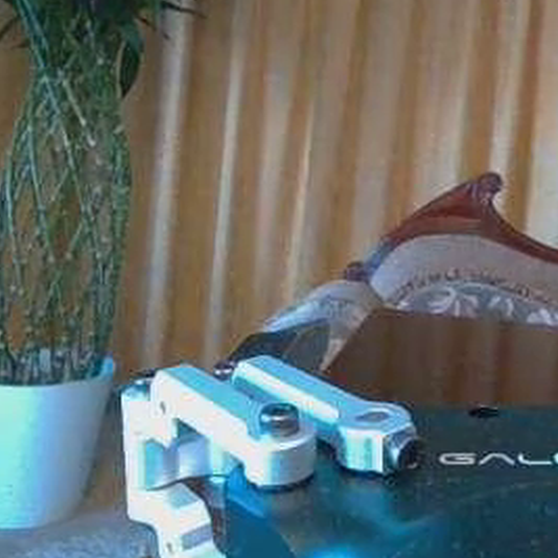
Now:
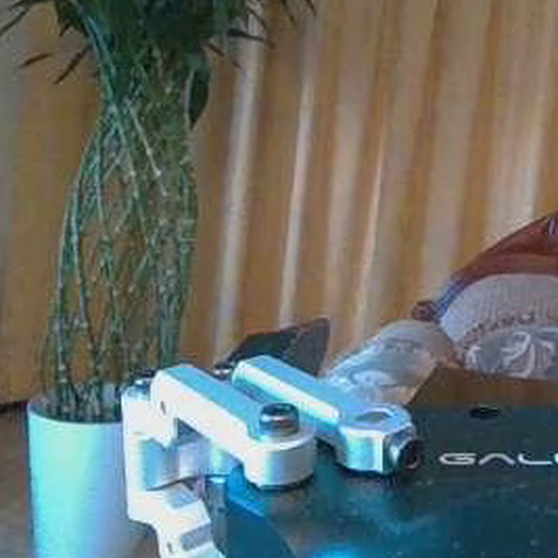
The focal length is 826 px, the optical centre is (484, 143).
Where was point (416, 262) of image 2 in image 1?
[346, 225]
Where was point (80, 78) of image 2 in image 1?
[8, 48]
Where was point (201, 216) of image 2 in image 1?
[135, 184]
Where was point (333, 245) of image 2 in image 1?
[264, 212]
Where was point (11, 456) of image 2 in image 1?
out of view
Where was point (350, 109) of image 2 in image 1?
[278, 80]
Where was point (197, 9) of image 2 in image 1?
out of view
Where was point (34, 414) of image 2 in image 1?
out of view
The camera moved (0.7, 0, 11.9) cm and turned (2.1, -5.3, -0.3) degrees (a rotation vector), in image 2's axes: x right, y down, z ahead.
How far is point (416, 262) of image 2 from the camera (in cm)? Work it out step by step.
Match in image 1: (346, 225)
Lens distortion: small
Without the rotation = (346, 225) rotated by (-2.1, 5.3, 0.3) degrees = (423, 254)
Parallax in y = 254 − 262 = -8 px, too small to triangulate
Depth by eye ≈ 254.9 cm
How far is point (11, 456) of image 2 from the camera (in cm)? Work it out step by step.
Match in image 1: out of view, so can't triangulate
Depth by eye ≈ 235.6 cm
